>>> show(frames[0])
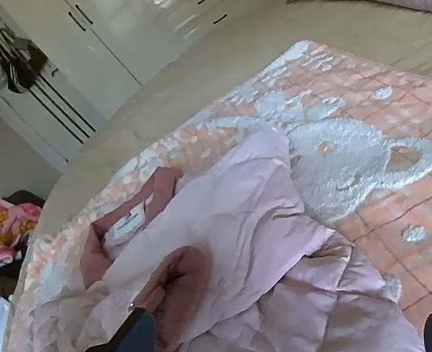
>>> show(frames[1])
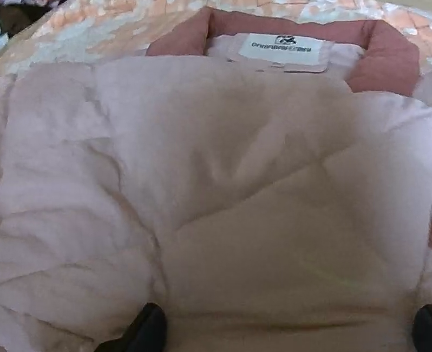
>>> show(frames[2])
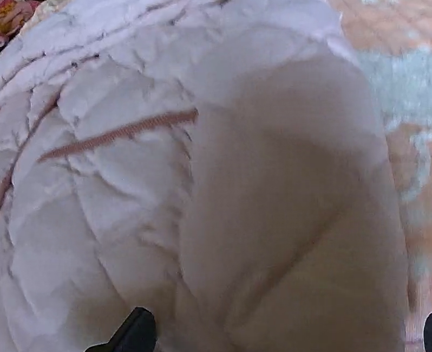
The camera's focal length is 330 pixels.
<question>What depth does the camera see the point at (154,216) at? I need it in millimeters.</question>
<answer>142 mm.</answer>
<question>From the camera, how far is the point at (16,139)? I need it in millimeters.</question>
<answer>289 mm.</answer>
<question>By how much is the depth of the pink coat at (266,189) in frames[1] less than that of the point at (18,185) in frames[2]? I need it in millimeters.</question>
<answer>116 mm.</answer>
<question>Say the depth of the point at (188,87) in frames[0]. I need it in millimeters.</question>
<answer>1045 mm.</answer>
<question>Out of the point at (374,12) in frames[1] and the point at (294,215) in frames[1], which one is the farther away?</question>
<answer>The point at (374,12) in frames[1].</answer>
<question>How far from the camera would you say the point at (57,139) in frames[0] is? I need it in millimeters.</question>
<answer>3289 mm.</answer>
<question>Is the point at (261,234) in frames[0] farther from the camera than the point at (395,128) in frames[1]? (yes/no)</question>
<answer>Yes.</answer>
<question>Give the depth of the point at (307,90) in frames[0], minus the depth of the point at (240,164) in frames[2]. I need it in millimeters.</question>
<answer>375 mm.</answer>
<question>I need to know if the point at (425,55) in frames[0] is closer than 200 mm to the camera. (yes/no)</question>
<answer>No.</answer>
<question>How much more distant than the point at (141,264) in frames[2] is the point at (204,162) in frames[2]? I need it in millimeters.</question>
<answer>20 mm.</answer>
